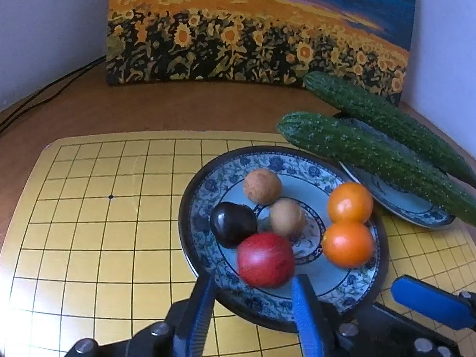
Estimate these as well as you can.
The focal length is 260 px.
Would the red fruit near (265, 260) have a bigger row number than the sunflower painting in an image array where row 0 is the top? Yes
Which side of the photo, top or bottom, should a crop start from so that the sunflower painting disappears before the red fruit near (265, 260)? Top
